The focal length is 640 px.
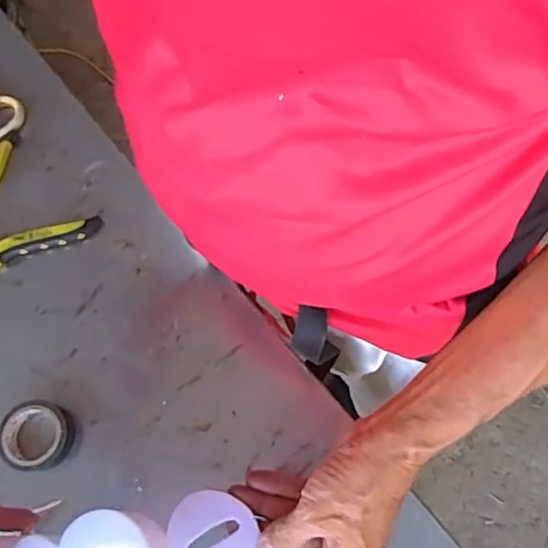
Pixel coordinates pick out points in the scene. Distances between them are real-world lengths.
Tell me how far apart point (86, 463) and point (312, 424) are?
191 millimetres

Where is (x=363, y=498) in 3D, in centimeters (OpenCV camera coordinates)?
(5.5, 13.7, 38.4)

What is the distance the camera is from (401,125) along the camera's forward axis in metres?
0.282

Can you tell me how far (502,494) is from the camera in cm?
121.3

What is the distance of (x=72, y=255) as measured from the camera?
60.8 centimetres

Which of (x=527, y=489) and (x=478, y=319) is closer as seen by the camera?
(x=478, y=319)

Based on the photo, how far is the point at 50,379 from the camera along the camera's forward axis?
0.568 meters

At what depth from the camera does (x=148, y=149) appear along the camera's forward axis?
1.221ft

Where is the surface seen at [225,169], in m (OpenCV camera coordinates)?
(-0.025, -0.054, 0.336)

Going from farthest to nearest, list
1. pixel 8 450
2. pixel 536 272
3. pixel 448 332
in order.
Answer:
1. pixel 8 450
2. pixel 448 332
3. pixel 536 272

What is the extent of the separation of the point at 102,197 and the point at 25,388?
0.620 ft

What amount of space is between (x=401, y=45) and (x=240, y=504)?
1.113ft

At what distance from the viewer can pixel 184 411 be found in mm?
547

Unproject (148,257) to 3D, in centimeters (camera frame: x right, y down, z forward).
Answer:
(-11.5, -1.4, 59.8)

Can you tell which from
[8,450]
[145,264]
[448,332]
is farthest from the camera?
[145,264]

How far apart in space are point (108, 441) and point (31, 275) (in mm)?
174

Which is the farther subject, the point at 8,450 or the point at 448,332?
the point at 8,450

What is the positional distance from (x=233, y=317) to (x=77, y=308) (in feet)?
0.467

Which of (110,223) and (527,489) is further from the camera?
(527,489)

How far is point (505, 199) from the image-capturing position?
1.074ft

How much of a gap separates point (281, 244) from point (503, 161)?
122 mm

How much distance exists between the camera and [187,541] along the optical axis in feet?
1.472

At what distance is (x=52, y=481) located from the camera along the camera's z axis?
0.535 meters
